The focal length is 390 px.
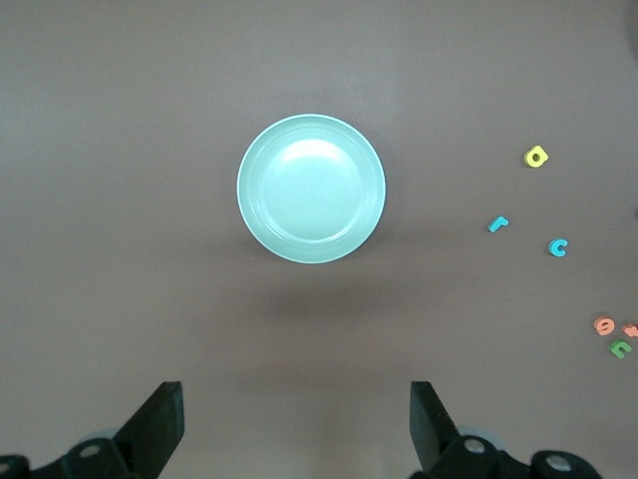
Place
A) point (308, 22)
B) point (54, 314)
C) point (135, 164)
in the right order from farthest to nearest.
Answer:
point (54, 314)
point (135, 164)
point (308, 22)

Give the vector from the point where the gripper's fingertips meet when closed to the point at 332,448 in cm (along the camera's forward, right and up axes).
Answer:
(45.6, 2.7, -26.8)

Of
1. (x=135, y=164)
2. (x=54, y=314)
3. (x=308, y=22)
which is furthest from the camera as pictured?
(x=54, y=314)

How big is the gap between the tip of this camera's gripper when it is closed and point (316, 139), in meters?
0.408

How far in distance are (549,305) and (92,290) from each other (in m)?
0.681

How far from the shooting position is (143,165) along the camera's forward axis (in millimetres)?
535

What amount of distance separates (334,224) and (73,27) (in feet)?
1.406

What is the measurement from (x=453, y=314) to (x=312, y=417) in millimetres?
272

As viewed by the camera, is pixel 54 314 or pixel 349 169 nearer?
pixel 349 169

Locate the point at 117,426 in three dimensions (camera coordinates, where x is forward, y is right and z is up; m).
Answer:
(0.620, -0.332, -0.296)

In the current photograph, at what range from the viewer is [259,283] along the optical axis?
0.568m

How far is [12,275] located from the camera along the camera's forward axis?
0.570 m

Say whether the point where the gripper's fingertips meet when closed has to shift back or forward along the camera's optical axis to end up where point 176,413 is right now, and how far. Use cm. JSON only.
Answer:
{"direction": "back", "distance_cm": 1.8}

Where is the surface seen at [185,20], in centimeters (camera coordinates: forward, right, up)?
(49.7, -17.7, 29.0)

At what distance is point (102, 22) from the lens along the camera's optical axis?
0.499 m

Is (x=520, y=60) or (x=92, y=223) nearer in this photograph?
(x=520, y=60)

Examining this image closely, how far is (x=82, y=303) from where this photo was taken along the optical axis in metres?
0.578

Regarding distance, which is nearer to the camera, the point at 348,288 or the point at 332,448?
the point at 348,288

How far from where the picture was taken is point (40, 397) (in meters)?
0.610

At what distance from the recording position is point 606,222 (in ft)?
1.777

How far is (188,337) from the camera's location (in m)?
0.586

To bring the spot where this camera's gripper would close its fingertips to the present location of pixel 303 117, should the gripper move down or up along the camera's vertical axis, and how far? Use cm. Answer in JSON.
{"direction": "up", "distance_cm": 22.4}

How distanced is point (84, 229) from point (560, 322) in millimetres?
715

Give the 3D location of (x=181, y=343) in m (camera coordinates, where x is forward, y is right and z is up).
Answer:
(0.588, -0.214, -0.153)

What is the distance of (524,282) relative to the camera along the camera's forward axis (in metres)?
0.561

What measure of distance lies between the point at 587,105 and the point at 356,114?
1.012ft

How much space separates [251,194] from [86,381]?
0.404 meters
